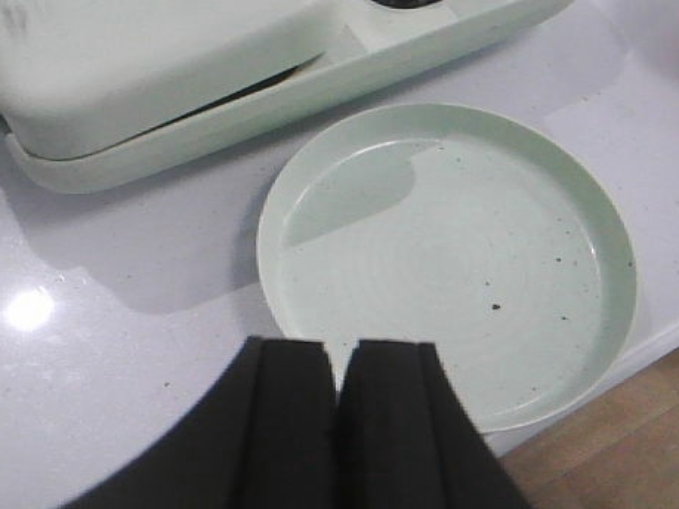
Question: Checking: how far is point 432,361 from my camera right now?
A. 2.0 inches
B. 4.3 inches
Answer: B. 4.3 inches

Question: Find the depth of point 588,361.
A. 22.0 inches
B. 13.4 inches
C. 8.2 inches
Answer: B. 13.4 inches

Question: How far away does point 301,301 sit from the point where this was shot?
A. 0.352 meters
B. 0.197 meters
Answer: A. 0.352 meters

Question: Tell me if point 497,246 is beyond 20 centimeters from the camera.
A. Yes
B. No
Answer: A. Yes

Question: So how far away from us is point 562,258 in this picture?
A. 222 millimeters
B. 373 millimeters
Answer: B. 373 millimeters

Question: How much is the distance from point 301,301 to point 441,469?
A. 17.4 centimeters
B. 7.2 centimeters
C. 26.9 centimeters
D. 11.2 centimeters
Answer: C. 26.9 centimeters

